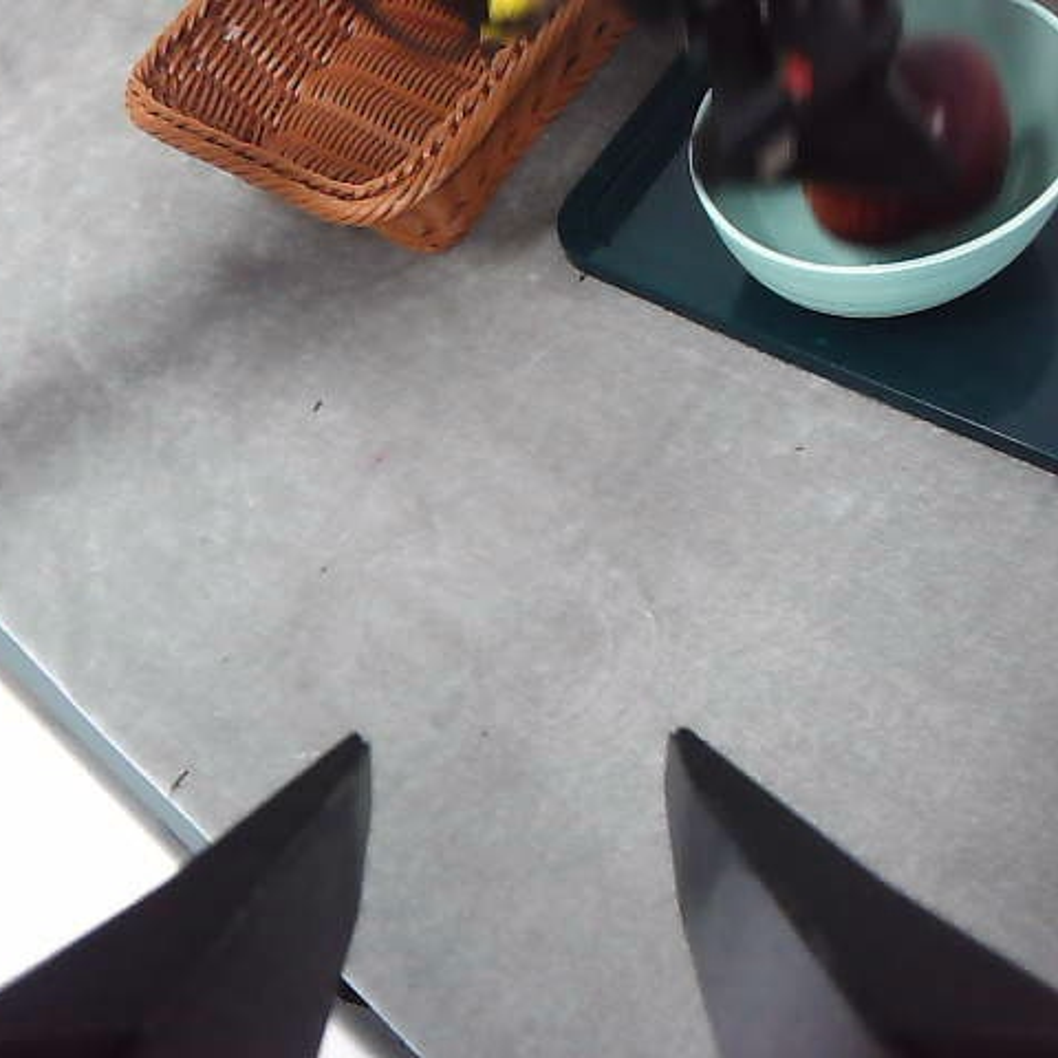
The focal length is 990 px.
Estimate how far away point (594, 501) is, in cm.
35.5
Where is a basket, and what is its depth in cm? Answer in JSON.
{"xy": [371, 131], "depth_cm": 46.5}
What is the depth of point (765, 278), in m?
0.326
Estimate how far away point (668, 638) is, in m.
0.325
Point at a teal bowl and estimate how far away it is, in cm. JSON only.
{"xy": [1048, 67], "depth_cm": 30.7}
